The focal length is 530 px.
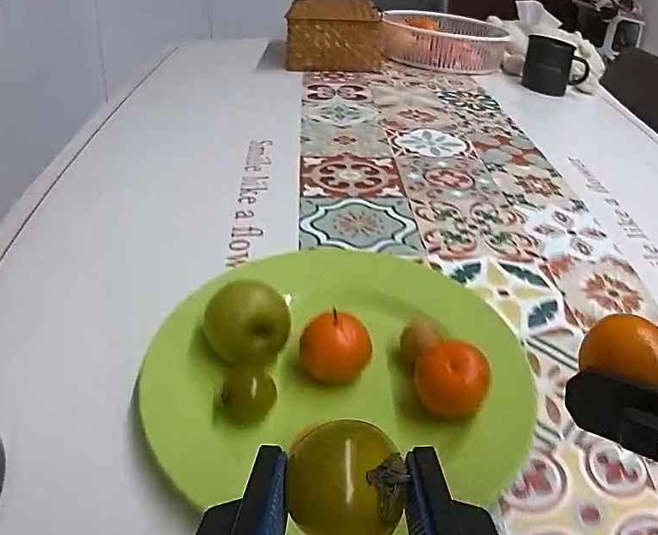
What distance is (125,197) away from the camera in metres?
0.48

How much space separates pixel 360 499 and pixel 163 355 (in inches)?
8.50

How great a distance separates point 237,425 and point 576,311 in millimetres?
260

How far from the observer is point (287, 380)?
298 millimetres

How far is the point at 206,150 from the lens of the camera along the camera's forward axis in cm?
57.0

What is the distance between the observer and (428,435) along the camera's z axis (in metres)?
0.27

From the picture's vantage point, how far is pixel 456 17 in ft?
3.32

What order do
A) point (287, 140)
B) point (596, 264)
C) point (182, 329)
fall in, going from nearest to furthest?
1. point (182, 329)
2. point (596, 264)
3. point (287, 140)

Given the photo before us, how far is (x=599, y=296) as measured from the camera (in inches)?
14.97

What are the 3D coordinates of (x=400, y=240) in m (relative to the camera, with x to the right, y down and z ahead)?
(0.058, -0.022, 0.428)

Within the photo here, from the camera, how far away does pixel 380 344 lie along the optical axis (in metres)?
0.32

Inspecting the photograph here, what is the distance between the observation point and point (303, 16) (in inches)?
31.49

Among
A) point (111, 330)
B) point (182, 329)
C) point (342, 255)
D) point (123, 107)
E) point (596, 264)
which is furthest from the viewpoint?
point (123, 107)

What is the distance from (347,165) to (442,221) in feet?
0.44

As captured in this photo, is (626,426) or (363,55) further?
(363,55)

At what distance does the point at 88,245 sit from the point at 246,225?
0.14 metres

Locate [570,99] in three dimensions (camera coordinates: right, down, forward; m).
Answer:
(0.424, -0.310, 0.839)

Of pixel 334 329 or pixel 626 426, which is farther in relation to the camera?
pixel 334 329

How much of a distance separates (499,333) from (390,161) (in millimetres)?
291

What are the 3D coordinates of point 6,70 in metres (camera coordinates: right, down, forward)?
(-0.833, -0.535, 1.116)

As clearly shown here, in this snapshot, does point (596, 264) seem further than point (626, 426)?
Yes

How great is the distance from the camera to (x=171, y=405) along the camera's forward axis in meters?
0.27

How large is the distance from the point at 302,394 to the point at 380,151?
1.170 feet
